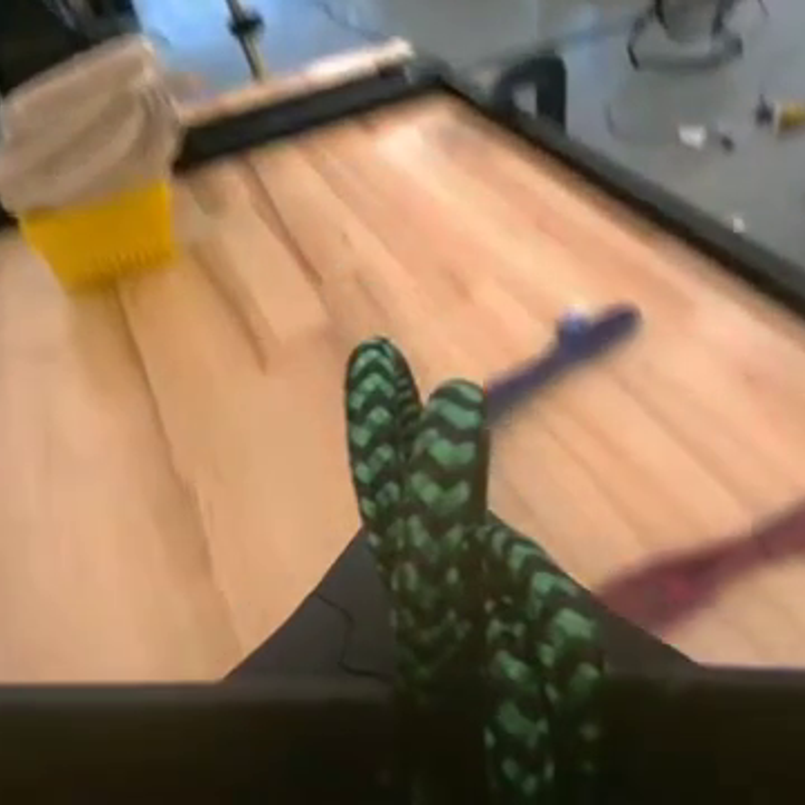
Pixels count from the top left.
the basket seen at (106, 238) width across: 2.4 inches
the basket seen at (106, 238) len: 4.1 inches
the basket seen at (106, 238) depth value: 22.3 inches
